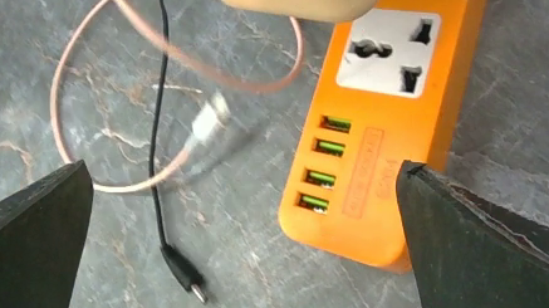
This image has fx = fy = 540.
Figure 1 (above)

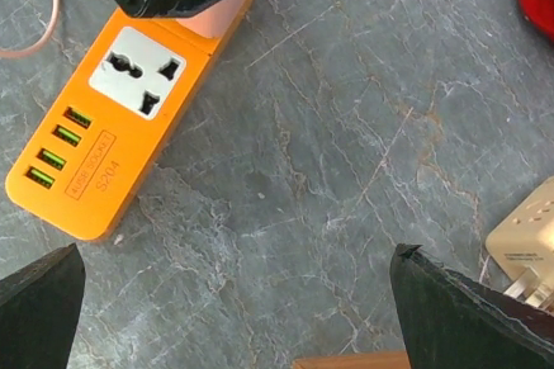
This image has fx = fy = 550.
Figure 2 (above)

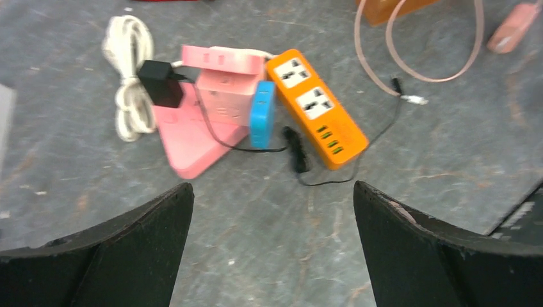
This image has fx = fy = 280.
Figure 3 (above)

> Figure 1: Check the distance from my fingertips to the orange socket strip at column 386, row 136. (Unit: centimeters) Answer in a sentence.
The straight-line distance between the gripper tips and the orange socket strip at column 386, row 136 is 7.0 cm.
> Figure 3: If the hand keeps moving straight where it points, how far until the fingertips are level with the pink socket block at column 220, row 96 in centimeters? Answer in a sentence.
The remaining forward travel before the fingers are even with the pink socket block at column 220, row 96 is 13.8 cm.
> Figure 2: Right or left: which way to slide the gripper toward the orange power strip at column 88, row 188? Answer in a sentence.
The lateral correction needed for the orange power strip at column 88, row 188 is to the left.
